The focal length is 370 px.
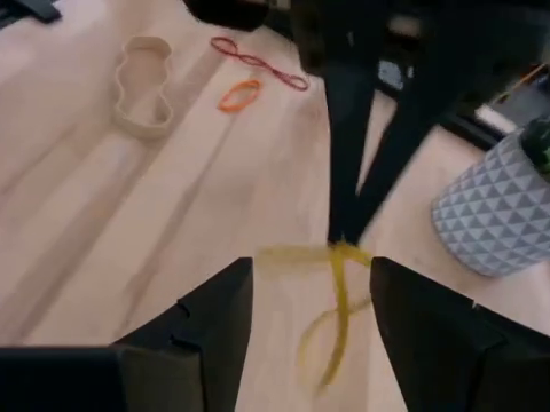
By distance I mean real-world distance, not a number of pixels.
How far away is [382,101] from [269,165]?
0.910ft

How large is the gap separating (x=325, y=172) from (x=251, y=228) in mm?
133

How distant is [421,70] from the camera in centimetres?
10.9

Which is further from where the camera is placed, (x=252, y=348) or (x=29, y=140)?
(x=29, y=140)

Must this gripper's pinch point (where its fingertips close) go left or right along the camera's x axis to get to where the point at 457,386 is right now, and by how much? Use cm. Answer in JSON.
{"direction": "right", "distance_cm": 2.1}

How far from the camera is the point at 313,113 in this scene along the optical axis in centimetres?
48.3

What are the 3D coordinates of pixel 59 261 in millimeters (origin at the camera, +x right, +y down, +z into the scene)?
(-146, 38, 251)

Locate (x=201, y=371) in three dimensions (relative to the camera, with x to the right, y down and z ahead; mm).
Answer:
(-12, 26, 59)

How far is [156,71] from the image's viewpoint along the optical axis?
1.328 ft

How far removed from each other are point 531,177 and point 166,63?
0.396 metres

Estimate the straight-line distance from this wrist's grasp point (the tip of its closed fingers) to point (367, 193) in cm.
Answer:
3.1

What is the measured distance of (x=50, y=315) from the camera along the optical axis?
23.1 cm

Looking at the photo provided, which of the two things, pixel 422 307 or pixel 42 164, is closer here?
pixel 422 307

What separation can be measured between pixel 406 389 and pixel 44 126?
331 mm

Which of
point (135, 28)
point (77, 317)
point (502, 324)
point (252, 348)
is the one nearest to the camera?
point (502, 324)

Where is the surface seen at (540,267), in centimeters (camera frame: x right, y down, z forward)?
(35.6, 8.2, 49.4)

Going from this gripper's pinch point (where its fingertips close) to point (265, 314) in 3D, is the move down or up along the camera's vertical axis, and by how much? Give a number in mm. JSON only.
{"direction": "down", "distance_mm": 65}

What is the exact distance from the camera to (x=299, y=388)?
26.8cm

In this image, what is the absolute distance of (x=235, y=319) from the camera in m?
0.081

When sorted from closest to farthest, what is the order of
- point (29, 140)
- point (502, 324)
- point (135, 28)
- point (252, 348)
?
point (502, 324) < point (252, 348) < point (29, 140) < point (135, 28)

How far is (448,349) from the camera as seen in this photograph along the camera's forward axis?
6.7 centimetres

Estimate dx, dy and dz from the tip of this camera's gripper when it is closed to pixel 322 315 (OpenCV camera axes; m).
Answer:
(0.029, 0.072, 0.203)

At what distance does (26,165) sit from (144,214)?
0.307 ft

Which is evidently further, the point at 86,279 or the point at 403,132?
the point at 86,279

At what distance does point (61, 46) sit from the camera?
0.368 meters

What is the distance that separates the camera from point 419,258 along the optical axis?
40.6cm

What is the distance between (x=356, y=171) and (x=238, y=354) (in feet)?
0.212
